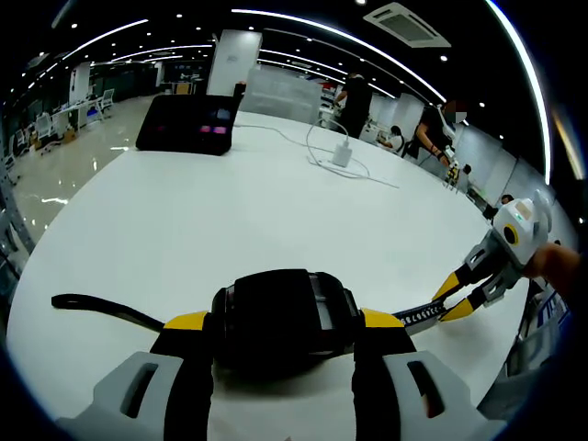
Operator: What's the distance from my viewpoint to pixel <127, 197>? Answer in a sentence.
Robot: The depth is 21.7 cm.
Operator: depth of the spot at pixel <285, 316>
Tell me briefly.
Robot: Approximately 7.7 cm.
Operator: What's the distance to pixel <412, 197> from the camera position? Answer in a sentence.
Robot: I'd say 52.9 cm.
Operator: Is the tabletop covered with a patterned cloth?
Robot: No, it's bare.
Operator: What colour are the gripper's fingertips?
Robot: The gripper's fingertips are yellow.
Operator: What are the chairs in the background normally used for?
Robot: They are normally used for sitting on.
Operator: Need to know the nearer one: pixel <231, 188> or pixel <398, 114>. Answer in a sentence.
Robot: Pixel <231, 188> is closer.
